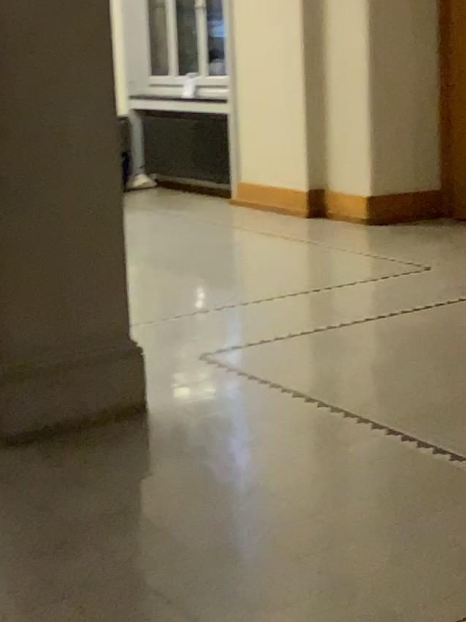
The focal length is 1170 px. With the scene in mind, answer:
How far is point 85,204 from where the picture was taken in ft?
14.2

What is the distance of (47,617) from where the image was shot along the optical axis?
299cm

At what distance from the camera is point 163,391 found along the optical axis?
4.82m

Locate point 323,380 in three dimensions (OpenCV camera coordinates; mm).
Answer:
(368, 282, 4824)

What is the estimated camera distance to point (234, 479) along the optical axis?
3836 millimetres

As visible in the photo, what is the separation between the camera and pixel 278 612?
2.97m

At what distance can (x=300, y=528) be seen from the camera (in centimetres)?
343

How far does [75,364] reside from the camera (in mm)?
4374

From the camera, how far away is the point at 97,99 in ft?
14.0

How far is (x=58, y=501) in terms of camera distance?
12.2ft
